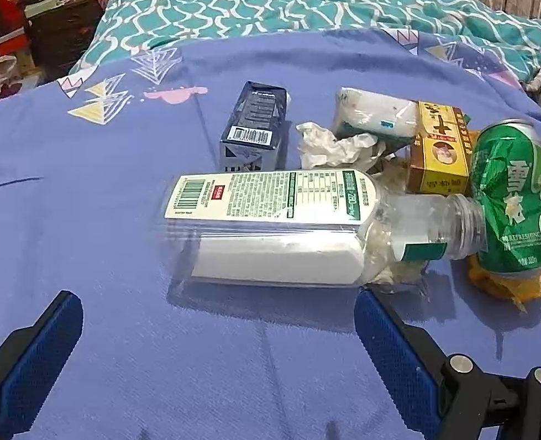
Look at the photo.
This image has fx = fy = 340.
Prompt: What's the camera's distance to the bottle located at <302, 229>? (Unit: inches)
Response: Roughly 7.0 inches

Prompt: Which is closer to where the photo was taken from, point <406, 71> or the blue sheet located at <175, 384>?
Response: The blue sheet located at <175, 384>

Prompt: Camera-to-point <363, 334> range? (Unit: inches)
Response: Roughly 4.4 inches

